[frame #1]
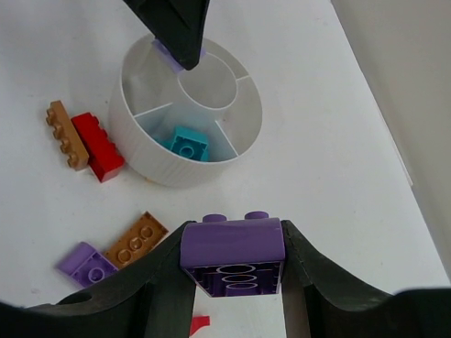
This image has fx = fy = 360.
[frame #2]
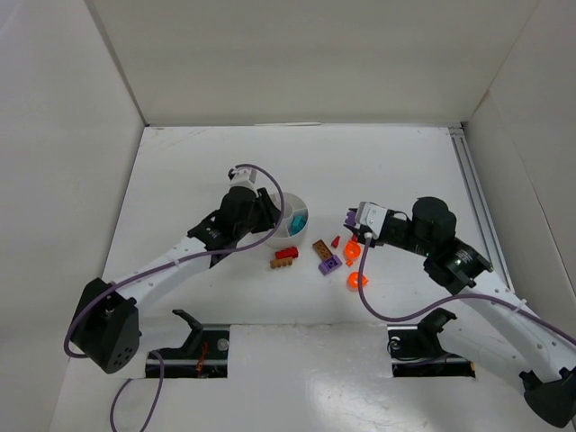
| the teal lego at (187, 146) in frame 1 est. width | 37 millimetres |
